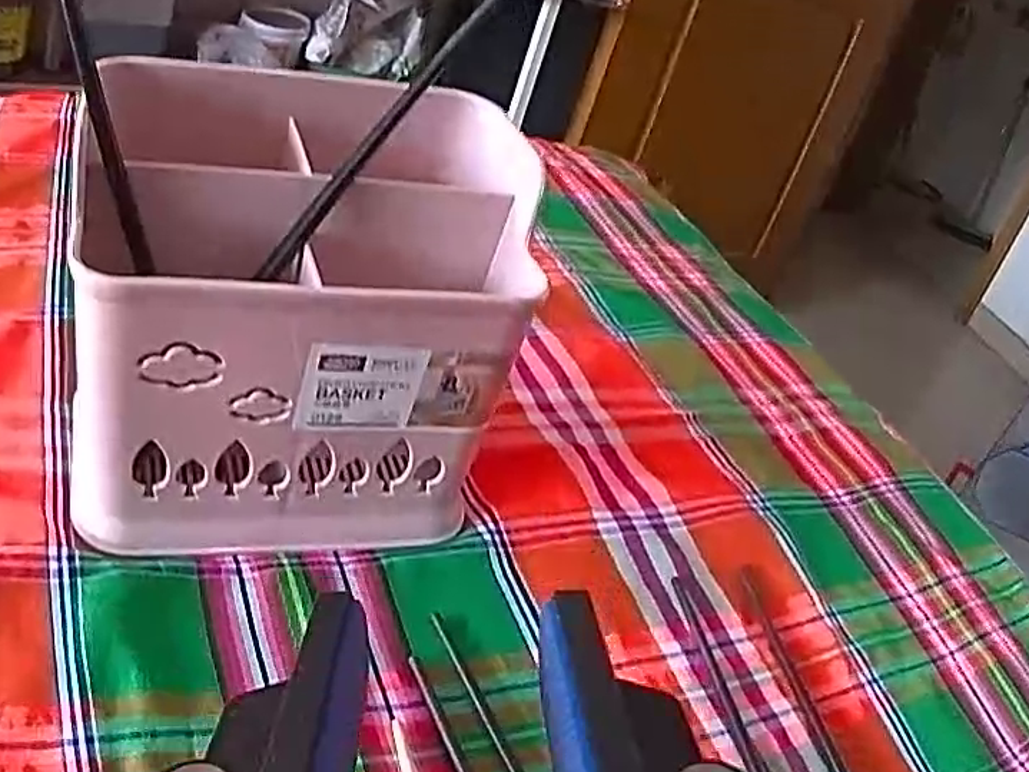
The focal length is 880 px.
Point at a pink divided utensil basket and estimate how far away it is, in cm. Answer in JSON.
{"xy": [315, 411], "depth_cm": 27.4}
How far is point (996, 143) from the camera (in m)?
3.419
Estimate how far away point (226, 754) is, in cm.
8.2
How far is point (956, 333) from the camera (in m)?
2.629
